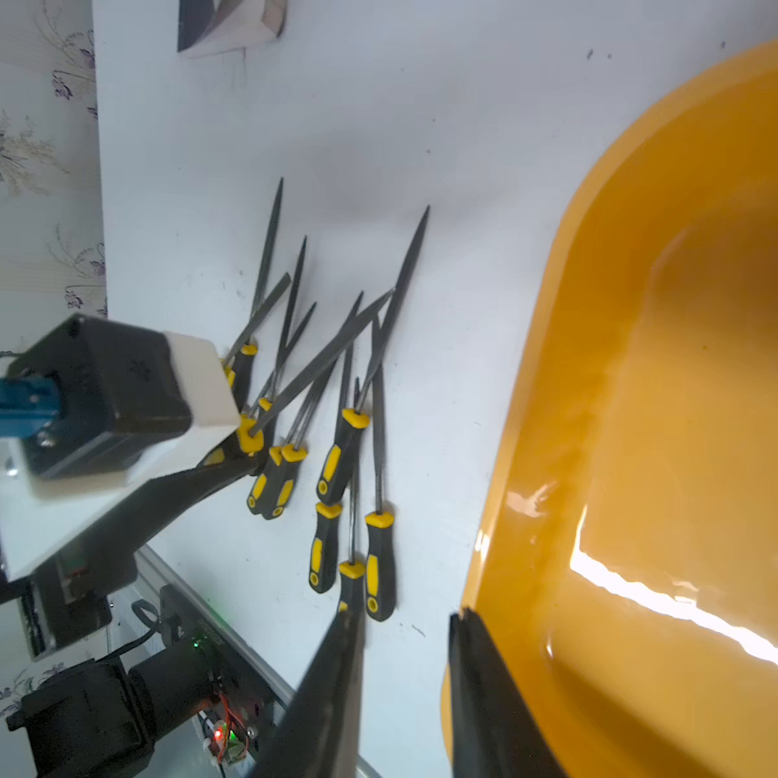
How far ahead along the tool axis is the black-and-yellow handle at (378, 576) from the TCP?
Measured along the approach axis, the fingertips are short of the black-and-yellow handle at (378, 576) by 13 cm.
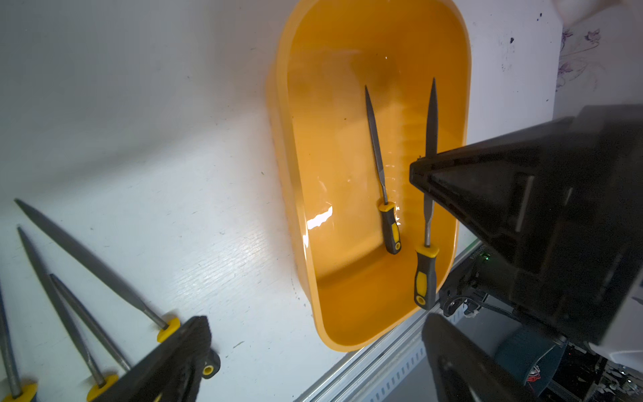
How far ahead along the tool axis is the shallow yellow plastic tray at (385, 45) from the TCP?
Measured along the approach axis, the fingertips are short of the shallow yellow plastic tray at (385, 45) by 18 cm.
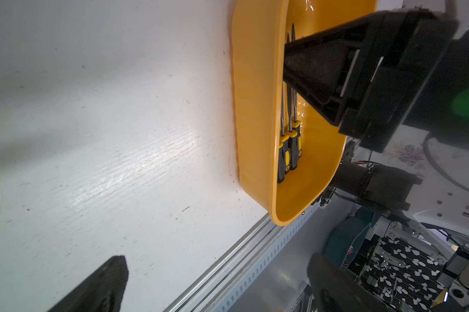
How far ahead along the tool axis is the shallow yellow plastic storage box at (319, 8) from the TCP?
Measured along the approach axis, the fingertips are short of the shallow yellow plastic storage box at (319, 8) by 22 cm.
